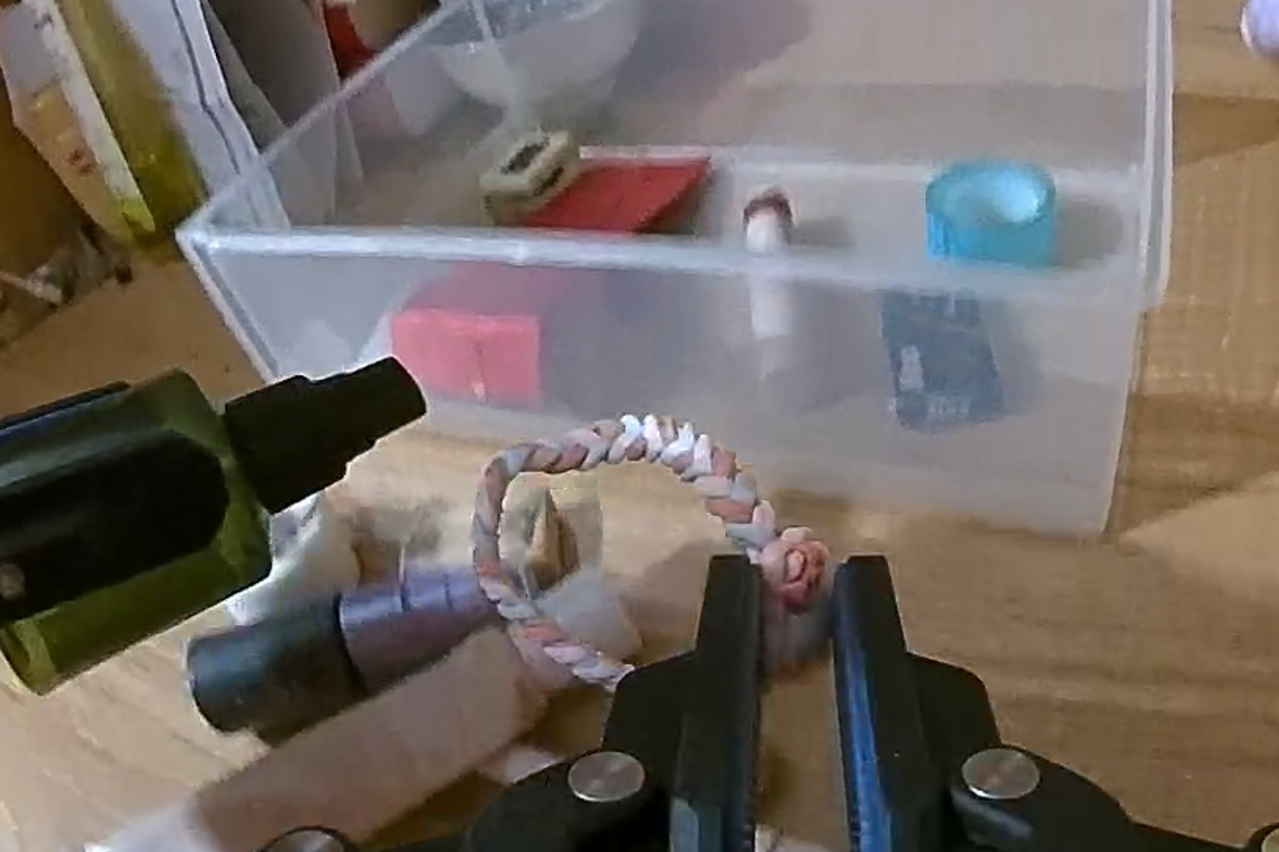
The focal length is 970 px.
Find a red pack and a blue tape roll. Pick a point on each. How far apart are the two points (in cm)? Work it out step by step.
Red pack: at (630, 197), depth ≈ 32.8 cm
Blue tape roll: at (990, 213), depth ≈ 28.0 cm
Gap across the image ≈ 11.5 cm
Depth gap = 32.8 - 28.0 = 4.8 cm
Distance = √(gap across the image² + depth gap²) = √(11.5² + 4.8²) = 12.5 cm
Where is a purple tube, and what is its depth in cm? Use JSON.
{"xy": [333, 651], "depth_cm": 19.2}
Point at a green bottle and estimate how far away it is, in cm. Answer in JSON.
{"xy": [158, 601], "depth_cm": 12.6}
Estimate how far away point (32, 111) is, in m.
0.369
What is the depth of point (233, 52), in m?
0.339
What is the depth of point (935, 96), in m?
0.312
